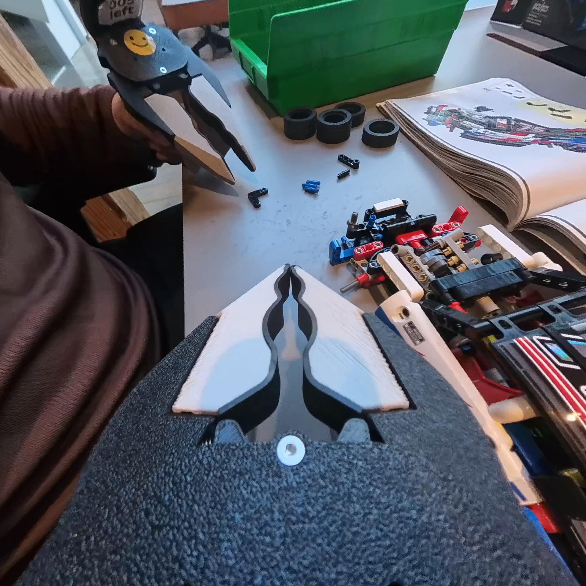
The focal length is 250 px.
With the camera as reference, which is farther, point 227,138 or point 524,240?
point 227,138

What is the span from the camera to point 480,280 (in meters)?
0.136

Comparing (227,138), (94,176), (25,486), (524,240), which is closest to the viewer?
(25,486)

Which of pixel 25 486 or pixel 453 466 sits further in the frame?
pixel 25 486

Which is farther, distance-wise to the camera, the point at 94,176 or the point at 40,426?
the point at 94,176

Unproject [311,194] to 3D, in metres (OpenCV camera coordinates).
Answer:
(0.020, -0.107, 0.267)

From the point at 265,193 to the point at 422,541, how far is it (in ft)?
0.922

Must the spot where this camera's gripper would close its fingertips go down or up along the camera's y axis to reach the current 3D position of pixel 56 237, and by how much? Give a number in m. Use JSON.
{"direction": "up", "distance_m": 0.038}

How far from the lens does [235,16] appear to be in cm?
39.4

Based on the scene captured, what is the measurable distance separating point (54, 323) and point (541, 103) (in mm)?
571

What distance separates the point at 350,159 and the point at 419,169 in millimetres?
77

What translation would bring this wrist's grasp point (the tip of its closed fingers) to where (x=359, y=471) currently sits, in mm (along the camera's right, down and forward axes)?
(14, 49, -104)

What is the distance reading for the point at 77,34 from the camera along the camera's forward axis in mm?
3344

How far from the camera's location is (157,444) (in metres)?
0.056

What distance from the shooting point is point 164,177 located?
58.24 inches

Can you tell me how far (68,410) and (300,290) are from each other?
7.48 inches

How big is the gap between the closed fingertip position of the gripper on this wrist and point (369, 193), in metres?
0.162

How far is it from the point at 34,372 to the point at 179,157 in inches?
10.62

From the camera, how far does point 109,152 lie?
1.022 ft

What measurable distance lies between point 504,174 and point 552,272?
122 mm

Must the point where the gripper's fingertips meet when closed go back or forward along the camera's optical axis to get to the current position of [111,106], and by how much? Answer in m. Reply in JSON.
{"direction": "forward", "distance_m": 0.127}

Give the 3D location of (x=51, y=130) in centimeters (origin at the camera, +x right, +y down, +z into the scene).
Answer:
(-27.9, -18.8, 28.4)

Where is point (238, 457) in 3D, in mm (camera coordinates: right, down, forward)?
(-11, 34, 50)

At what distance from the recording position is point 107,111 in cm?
28.3

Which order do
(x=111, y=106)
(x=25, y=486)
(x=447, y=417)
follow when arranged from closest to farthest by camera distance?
(x=447, y=417) → (x=25, y=486) → (x=111, y=106)

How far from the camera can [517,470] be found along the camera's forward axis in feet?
0.307

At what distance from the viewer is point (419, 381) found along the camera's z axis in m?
0.071
